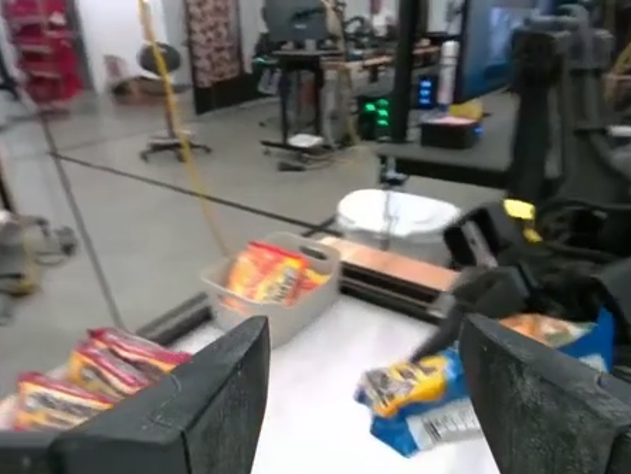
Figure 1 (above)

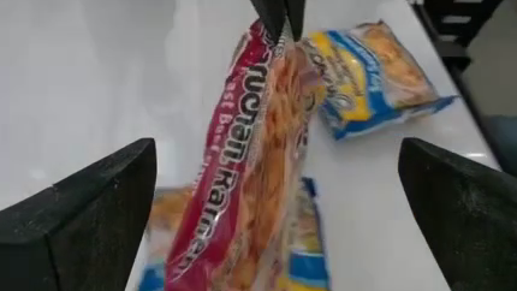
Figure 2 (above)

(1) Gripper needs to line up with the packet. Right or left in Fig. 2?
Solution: Right.
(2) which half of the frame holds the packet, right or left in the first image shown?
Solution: Left.
